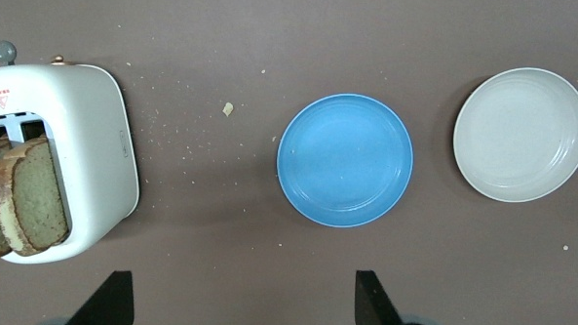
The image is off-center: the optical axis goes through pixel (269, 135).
Please state where the toaster is relative to the camera as three numbers (x, y, z) in metres, using axes x right, y down, z forward. [-0.222, -0.038, 0.401]
Tell me the x, y, z offset in metres from the gripper's fingertips to the slice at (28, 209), along camera axes x right, y down, z forward. [-0.222, 0.009, 0.197]
